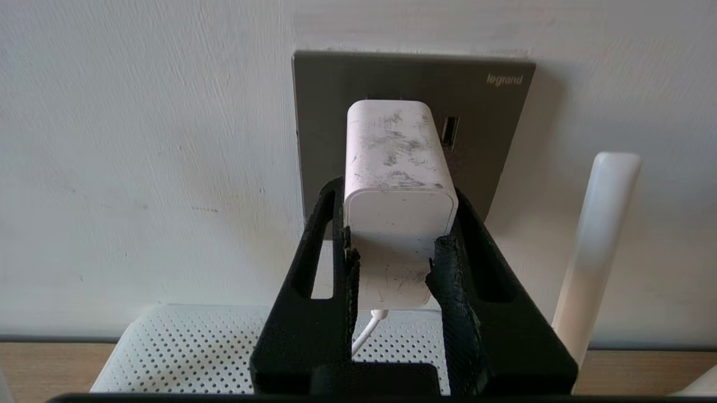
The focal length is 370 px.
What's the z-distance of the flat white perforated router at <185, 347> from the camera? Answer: 8.3 in
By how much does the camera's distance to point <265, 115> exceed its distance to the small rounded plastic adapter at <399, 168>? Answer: 1.9 in
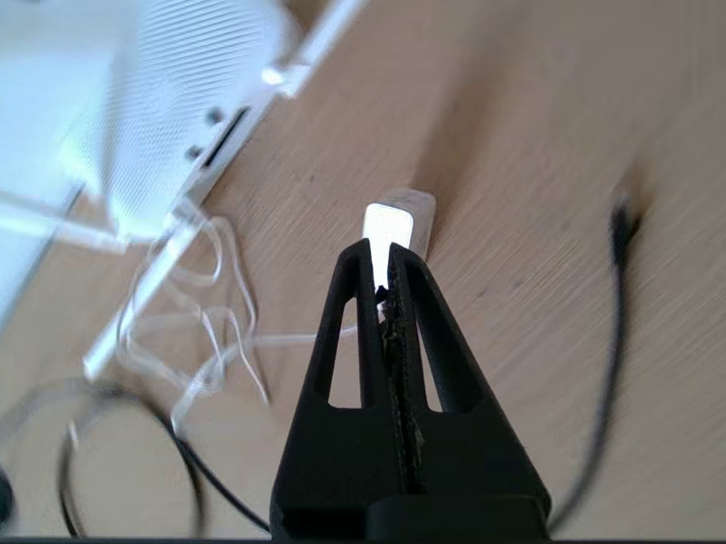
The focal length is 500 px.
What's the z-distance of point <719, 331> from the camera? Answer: 10.7 in
